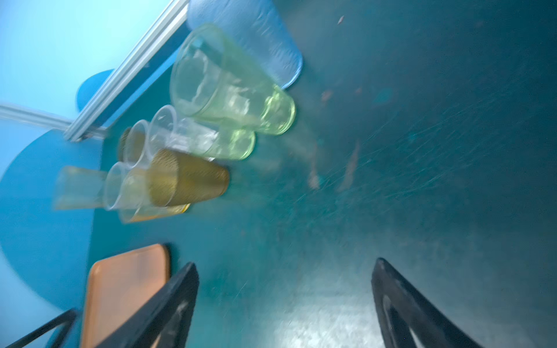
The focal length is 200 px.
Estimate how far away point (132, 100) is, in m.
0.647
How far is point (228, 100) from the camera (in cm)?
18.7
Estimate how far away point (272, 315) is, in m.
0.244
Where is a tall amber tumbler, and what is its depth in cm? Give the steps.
Location: (186, 179)
Edge pixels: (188, 154), (188, 203)
Size in pixels = 203 − 154 = 49 px
Real size ≈ 6.3 cm
Depth = focal length × real size ÷ size in pixels = 200 × 6.3 ÷ 49 = 25.7 cm
